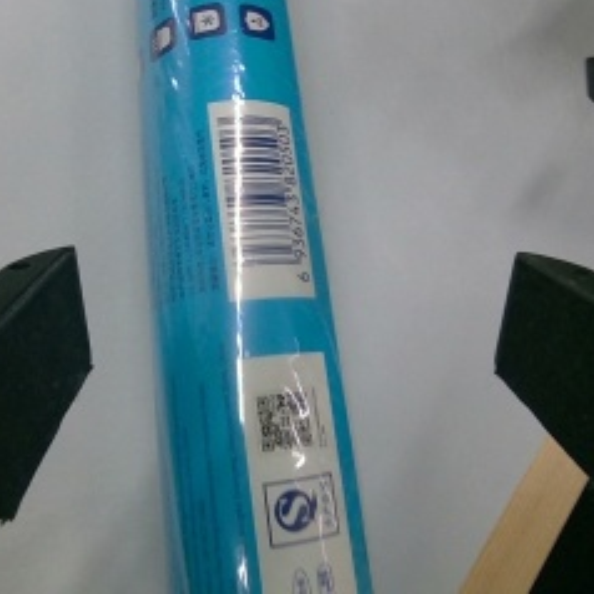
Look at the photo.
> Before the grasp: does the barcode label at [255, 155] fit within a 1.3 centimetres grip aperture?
No
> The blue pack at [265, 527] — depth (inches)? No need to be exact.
5 inches
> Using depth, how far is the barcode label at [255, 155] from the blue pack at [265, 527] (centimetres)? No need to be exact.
10 centimetres
